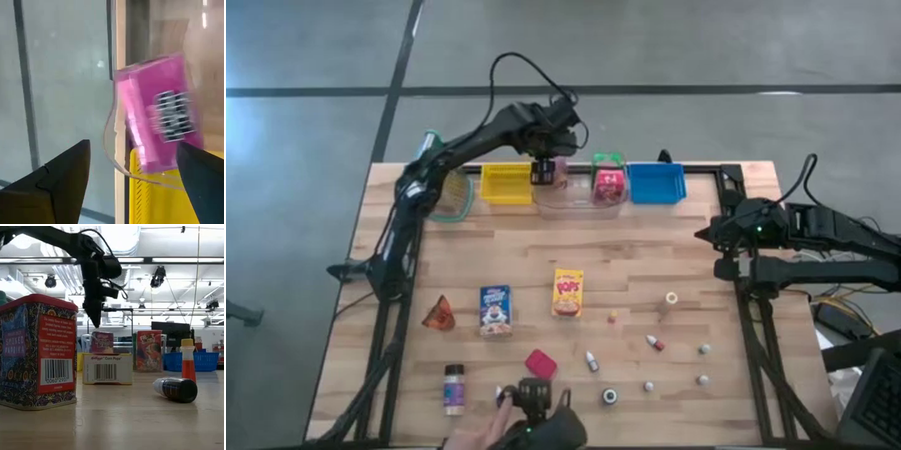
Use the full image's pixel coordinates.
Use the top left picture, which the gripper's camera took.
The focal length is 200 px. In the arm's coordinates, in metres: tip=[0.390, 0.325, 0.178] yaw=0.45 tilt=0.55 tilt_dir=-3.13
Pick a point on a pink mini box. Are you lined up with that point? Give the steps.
Pink mini box: pixel (161, 121)
Spot straight below the gripper: (148, 139)
Gap right in the picture ≈ 0.008 m
Gap up in the picture ≈ 0.012 m
Picture right, in the arm's axes = (cos(yaw), sin(yaw)) = (cos(0.45), sin(0.45)) = (0.900, 0.435)
Picture up, in the arm's axes = (-sin(yaw), cos(yaw)) = (-0.435, 0.900)
Move = gap right · picture right + gap up · picture up = 0.008 · (0.900, 0.435) + 0.012 · (-0.435, 0.900) = (0.002, 0.014) m
New position = tip + move = (0.390, 0.325) + (0.002, 0.014) = (0.392, 0.339) m
Length of the move = √(0.002² + 0.014²) = 0.014 m
Lined up (within 0.02 m)? 0.014 < 0.02, so yes
